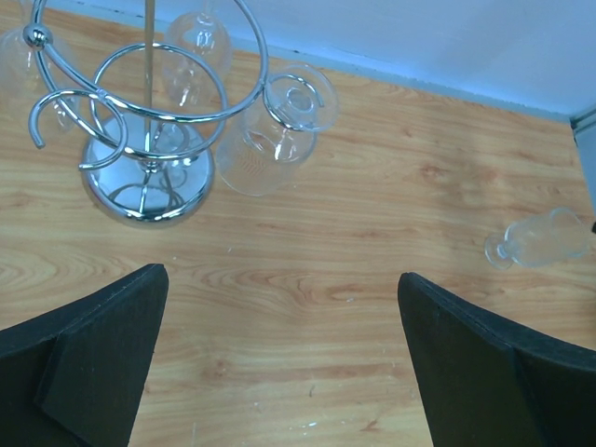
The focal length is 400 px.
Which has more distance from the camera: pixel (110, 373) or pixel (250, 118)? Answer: pixel (250, 118)
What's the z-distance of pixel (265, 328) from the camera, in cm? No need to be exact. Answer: roughly 46 cm
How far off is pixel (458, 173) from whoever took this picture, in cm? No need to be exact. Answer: roughly 65 cm
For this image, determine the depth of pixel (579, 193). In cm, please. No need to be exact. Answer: roughly 75 cm
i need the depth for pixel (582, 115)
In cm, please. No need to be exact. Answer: roughly 83 cm
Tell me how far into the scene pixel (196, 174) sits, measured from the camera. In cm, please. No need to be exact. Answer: roughly 47 cm
